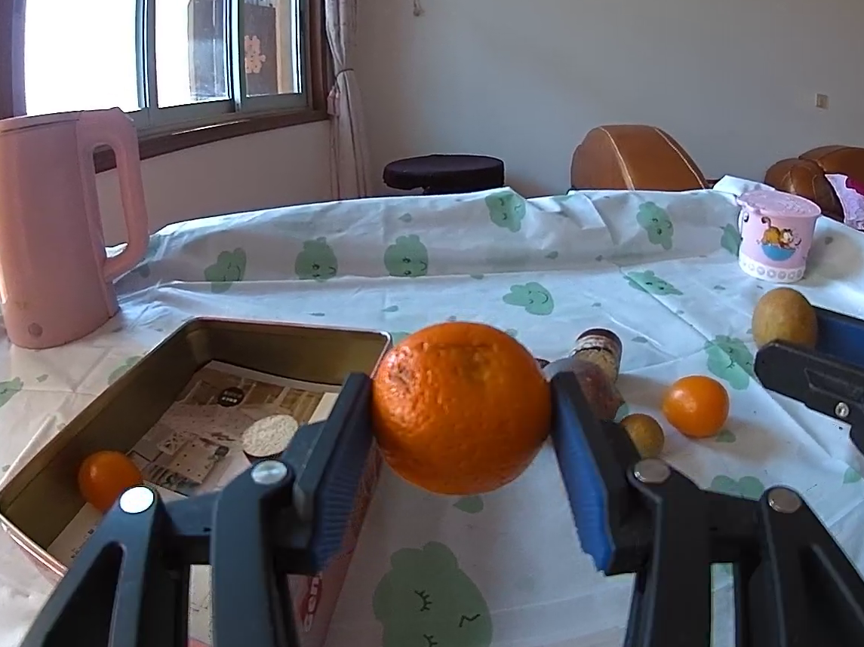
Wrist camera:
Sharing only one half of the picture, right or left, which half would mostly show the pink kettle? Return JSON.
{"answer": "left"}
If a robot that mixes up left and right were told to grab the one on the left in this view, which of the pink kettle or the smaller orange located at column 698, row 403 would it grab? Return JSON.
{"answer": "the smaller orange"}
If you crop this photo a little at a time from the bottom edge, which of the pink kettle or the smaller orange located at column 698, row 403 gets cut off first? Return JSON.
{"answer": "the smaller orange"}
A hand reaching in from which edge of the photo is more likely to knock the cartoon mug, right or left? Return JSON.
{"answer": "right"}
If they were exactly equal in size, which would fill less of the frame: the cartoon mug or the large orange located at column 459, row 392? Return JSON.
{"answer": "the cartoon mug"}
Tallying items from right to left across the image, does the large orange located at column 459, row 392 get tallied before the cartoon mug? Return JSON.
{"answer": "no"}
